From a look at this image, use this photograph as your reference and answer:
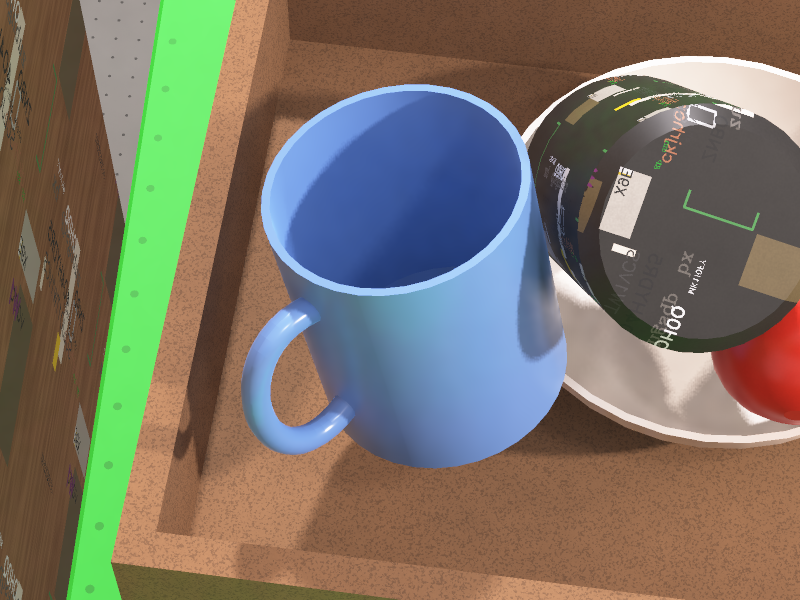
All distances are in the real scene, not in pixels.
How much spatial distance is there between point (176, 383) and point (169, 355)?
12 mm

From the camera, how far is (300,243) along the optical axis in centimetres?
72.9

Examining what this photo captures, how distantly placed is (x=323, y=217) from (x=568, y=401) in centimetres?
14.6

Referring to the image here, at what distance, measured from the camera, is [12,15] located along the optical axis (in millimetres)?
1201

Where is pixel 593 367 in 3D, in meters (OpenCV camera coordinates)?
(0.077, 0.027, 0.819)

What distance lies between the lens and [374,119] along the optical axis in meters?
0.721

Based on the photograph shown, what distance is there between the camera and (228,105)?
808 mm

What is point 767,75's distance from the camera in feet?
2.755

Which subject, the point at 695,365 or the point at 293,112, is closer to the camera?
the point at 695,365

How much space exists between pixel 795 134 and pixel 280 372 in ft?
0.770

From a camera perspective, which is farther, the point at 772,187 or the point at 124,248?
the point at 124,248

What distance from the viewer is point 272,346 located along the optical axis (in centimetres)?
67.5

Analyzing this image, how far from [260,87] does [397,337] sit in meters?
0.200

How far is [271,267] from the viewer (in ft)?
2.804

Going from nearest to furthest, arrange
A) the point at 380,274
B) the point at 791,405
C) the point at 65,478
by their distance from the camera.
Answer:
the point at 791,405 → the point at 380,274 → the point at 65,478

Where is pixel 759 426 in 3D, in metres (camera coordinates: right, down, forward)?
(0.140, 0.049, 0.796)

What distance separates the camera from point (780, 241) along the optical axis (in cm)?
67.0
